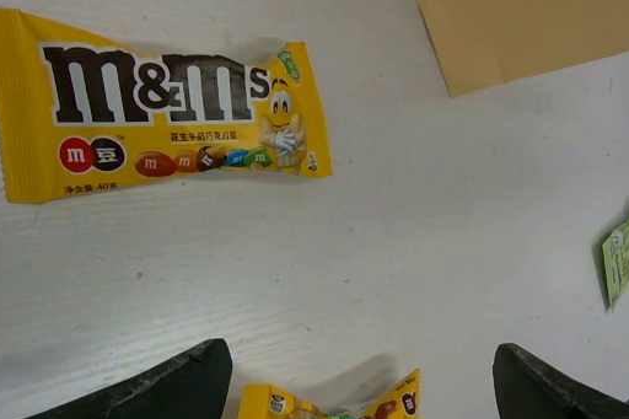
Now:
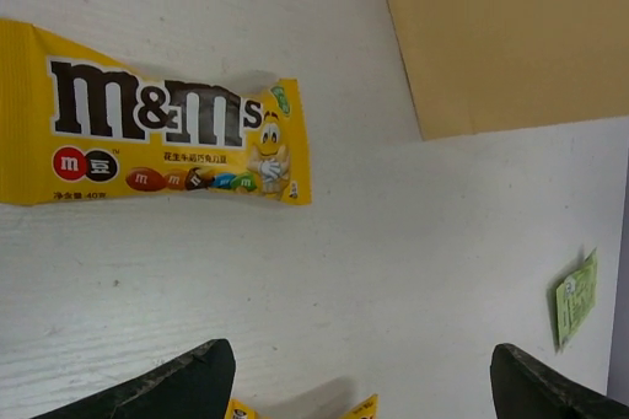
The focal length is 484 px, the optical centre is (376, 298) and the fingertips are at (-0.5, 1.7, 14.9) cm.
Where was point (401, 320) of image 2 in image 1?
[438, 290]
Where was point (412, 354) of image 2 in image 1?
[452, 325]
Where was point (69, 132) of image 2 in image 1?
[71, 121]
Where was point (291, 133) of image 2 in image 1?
[303, 100]
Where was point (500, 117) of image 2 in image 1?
[532, 59]
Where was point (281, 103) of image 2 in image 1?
[290, 69]
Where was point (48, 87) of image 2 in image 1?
[44, 76]
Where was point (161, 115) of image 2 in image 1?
[162, 93]
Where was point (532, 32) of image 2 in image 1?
out of view
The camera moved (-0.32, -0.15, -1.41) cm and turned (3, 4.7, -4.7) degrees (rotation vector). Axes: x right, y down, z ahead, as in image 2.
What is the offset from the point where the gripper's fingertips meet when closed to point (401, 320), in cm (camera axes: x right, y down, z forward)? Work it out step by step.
Same point in image 1: (438, 290)
Lens distortion: small
Without the rotation = (438, 290) rotated by (-3, -4.7, 4.7) degrees = (397, 319)
Shift in x = 397 - 401 = -4 px, too small to triangulate
Depth by eye ≈ 36.0 cm
Right of the camera = (x - centre x) × depth / focal length = (401 - 376) × 36.0 / 484 = 1.9 cm
Down from the camera = (y - centre y) × depth / focal length = (320 - 298) × 36.0 / 484 = 1.6 cm
From the fingertips = (right, down, depth) - fingertips = (1.9, 1.6, 36.0) - (-0.5, 1.7, 14.9) = (2.4, -0.1, 21.1) cm
Between the fingers? no
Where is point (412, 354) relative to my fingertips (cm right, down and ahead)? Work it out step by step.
Same point in image 1: (452, 325)
Lens distortion: small
Without the rotation = (452, 325) rotated by (-3, -4.7, 4.7) degrees = (409, 355)
Shift in x = 409 - 412 = -3 px, too small to triangulate
Depth by eye ≈ 37.5 cm
Right of the camera = (x - centre x) × depth / focal length = (412 - 376) × 37.5 / 484 = 2.8 cm
Down from the camera = (y - centre y) × depth / focal length = (354 - 298) × 37.5 / 484 = 4.3 cm
From the fingertips = (right, down, depth) - fingertips = (2.8, 4.3, 37.5) - (-0.5, 1.7, 14.9) = (3.3, 2.6, 22.6) cm
Between the fingers? no
